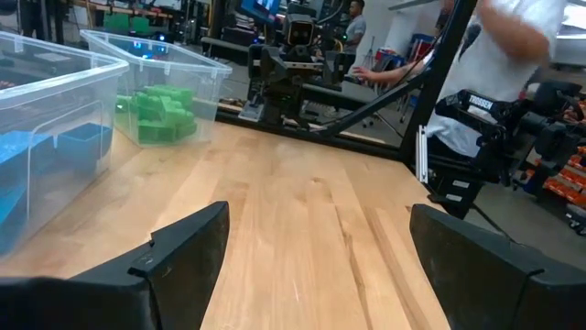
For the fingertips to be even with the blue block at (84, 142), the arm must advance 23 cm.
To be in line with the blue block at (84, 142), the fingertips should slide 26 cm to the left.
